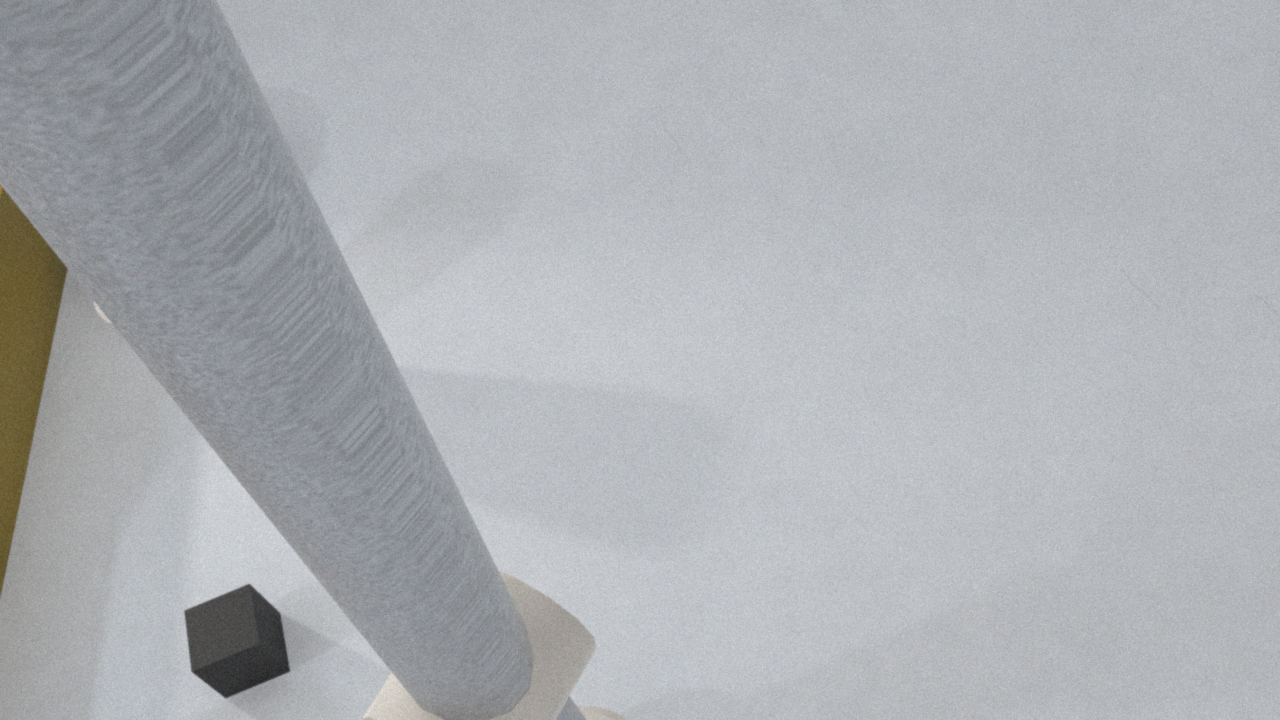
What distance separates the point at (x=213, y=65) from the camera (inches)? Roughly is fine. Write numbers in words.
Eight inches.
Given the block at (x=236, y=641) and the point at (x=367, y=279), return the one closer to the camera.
The block at (x=236, y=641).
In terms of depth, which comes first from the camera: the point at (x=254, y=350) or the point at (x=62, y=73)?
The point at (x=62, y=73).
